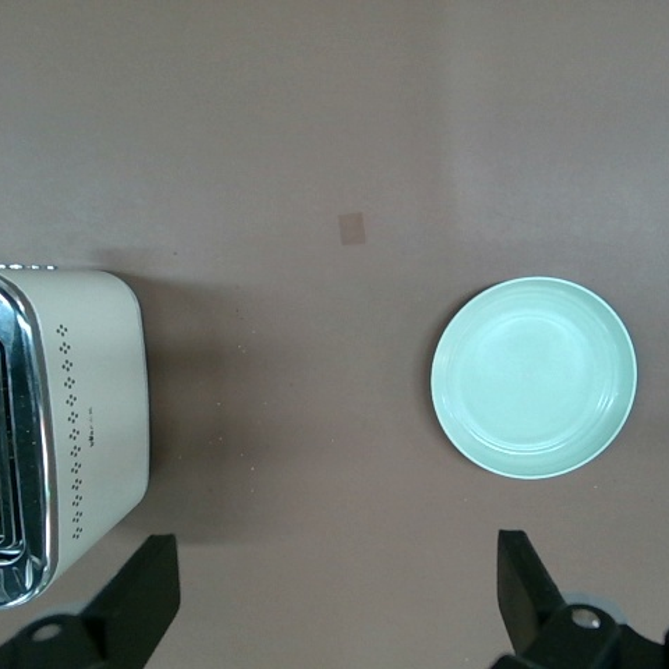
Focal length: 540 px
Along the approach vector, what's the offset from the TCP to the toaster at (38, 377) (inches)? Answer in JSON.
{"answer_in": 8.1}
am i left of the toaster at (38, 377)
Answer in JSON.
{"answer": false}
